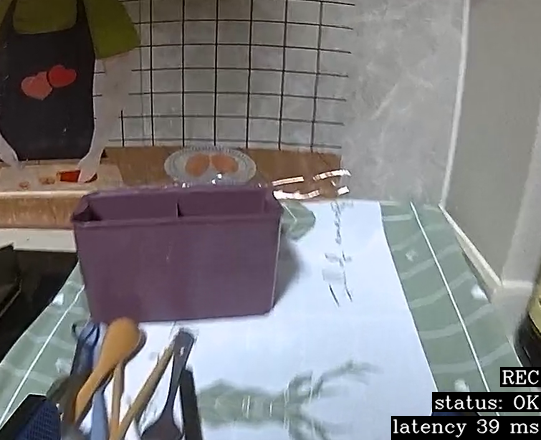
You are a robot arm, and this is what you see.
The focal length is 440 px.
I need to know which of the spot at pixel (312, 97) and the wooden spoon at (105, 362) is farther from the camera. the spot at pixel (312, 97)
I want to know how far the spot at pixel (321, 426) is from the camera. 297 mm
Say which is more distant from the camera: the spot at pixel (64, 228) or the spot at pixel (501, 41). the spot at pixel (64, 228)
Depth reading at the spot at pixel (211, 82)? 520 mm
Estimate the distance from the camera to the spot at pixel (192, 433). 284 mm
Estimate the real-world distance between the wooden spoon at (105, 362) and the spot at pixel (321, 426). 179 mm
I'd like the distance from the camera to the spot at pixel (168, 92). 526 mm
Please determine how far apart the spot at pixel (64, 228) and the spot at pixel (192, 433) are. 409 mm
